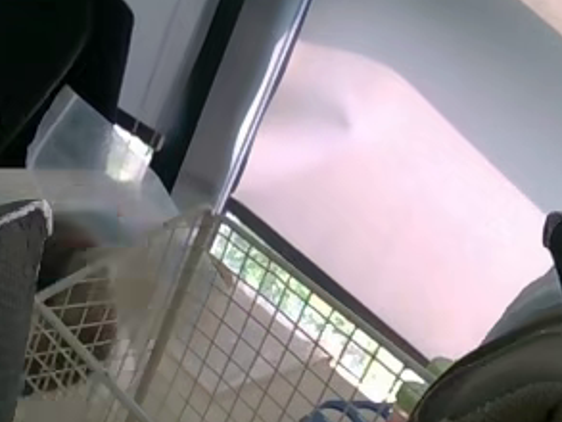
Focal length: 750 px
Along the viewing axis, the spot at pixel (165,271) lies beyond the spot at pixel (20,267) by 28 centimetres.
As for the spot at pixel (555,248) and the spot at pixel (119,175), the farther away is the spot at pixel (119,175).
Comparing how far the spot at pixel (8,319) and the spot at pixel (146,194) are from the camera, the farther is the spot at pixel (146,194).
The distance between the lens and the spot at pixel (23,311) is 9 centimetres.
